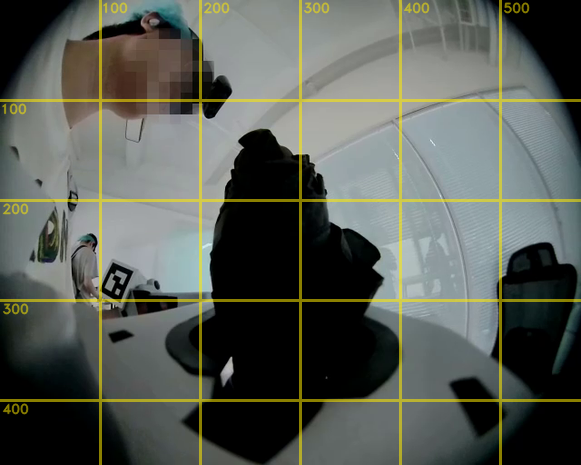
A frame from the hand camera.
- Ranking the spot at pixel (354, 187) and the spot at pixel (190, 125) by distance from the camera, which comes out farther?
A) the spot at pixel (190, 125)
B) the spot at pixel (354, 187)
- A
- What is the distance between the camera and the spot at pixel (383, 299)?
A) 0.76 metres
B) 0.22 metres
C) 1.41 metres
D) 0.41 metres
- A
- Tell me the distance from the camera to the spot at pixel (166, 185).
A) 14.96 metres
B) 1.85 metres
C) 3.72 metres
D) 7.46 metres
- B
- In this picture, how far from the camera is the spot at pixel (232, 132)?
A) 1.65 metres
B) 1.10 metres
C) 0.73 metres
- A
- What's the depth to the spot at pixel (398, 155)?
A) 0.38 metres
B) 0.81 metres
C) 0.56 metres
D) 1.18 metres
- B
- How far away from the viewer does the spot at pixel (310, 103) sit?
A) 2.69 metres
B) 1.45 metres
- B
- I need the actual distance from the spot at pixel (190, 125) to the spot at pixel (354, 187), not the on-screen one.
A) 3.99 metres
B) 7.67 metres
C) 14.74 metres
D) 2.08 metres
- D
